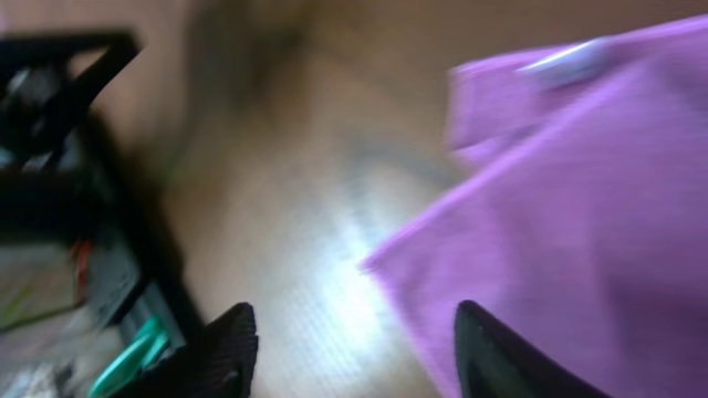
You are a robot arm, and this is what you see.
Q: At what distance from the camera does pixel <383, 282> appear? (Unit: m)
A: 0.190 meters
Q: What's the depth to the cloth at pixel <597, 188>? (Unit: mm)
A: 148 millimeters
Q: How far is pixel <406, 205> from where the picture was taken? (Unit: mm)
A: 187 millimeters
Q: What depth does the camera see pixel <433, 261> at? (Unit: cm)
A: 17.8 centimeters
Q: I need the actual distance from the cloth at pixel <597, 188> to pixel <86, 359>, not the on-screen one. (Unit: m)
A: 0.353 meters
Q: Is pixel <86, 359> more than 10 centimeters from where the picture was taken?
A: yes
